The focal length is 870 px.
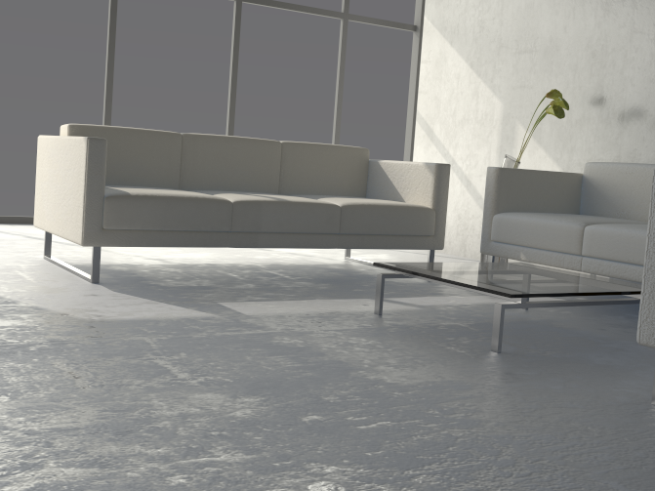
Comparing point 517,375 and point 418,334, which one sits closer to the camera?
point 517,375

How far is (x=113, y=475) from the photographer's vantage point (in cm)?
146

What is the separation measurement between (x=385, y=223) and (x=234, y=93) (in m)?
2.69

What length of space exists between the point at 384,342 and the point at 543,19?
10.2 ft

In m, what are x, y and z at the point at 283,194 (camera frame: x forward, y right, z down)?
(4.60, -0.23, -0.27)

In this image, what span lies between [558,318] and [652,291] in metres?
1.35

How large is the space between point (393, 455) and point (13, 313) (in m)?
1.58

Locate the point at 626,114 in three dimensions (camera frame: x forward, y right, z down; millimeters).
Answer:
(4659, 1592, -699)

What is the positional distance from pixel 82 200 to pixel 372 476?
224 cm

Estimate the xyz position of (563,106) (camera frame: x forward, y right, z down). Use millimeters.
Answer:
(4613, 1250, -735)

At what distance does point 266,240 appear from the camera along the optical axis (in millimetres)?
3886

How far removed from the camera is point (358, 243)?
4.16 m

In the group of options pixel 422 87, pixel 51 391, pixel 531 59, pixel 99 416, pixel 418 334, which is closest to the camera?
pixel 99 416

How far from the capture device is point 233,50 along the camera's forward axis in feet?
21.1

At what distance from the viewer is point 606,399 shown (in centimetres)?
224

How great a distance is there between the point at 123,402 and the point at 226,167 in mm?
2608

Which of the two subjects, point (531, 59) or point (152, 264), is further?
point (531, 59)

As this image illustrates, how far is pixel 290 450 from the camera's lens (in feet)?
5.46

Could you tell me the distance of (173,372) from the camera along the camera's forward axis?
218 centimetres

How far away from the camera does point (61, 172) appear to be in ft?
12.2

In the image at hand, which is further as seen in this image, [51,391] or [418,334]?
[418,334]

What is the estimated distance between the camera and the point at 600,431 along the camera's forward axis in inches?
76.9

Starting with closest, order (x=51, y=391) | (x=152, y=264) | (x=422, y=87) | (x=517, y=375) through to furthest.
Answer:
(x=51, y=391), (x=517, y=375), (x=152, y=264), (x=422, y=87)
